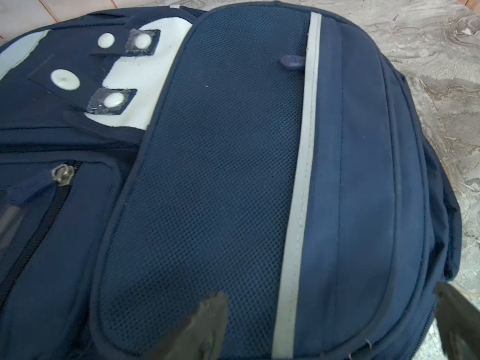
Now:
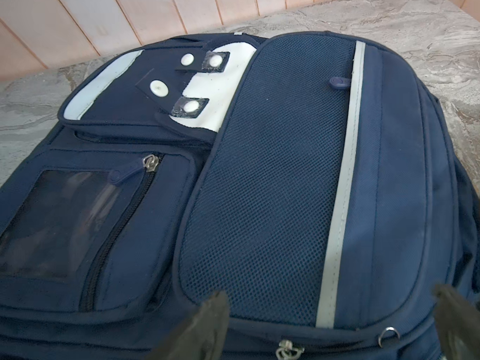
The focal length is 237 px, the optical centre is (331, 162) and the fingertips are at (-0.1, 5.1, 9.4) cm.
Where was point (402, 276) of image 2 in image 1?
[371, 284]
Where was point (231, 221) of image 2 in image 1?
[168, 243]
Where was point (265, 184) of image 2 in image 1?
[207, 190]
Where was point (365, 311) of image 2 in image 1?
[330, 332]
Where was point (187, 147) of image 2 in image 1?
[111, 152]
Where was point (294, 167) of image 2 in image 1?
[243, 166]
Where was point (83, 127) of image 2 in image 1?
out of view
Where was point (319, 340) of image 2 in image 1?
out of view
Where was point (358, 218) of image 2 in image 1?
[319, 222]
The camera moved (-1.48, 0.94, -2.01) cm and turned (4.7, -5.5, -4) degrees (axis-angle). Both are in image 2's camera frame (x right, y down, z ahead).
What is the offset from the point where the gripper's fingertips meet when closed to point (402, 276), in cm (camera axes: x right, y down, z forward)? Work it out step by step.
Match in image 1: (371, 284)
Lens distortion: small
Without the rotation = (371, 284) rotated by (-4.7, 5.5, 4) degrees = (387, 316)
Disparity in y = 316 − 276 = 40 px
Pixels from centre = 316 − 162 = 154 px
Depth = (focal length × move down − pixels from centre × move ahead) ÷ disparity = (237 × 0.94 − 154 × (-2.01)) ÷ 40 = (222.78 − (-309.54)) ÷ 40 = 532.32 ÷ 40 = 13.3 cm
Right of the camera ≈ 4.0 cm
Down from the camera ≈ 6.0 cm
From the fingertips = (right, down, depth) − fingertips = (4.0, 6.0, 13.3) − (-0.1, 5.1, 9.4) = (4.1, 0.9, 3.9) cm
Between the fingers? no
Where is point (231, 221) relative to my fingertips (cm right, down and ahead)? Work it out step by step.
Match in image 1: (168, 243)
Lens distortion: small
Without the rotation = (168, 243) rotated by (-4.7, 5.5, 4) degrees = (190, 249)
Disparity in x = 190 − 231 = -41 px
Pixels from centre = 190 − 331 = -141 px
Depth = (focal length × move right − pixels from centre × move ahead) ÷ disparity = (237 × (-1.48) − (-141) × (-2.01)) ÷ (-41) = (-350.76 − 283.41) ÷ (-41) = -634.17 ÷ (-41) = 15.5 cm
Right of the camera ≈ -6.6 cm
Down from the camera ≈ 3.6 cm
From the fingertips = (right, down, depth) − fingertips = (-6.6, 3.6, 15.5) − (-0.1, 5.1, 9.4) = (-6.5, -1.5, 6.1) cm
Between the fingers? no
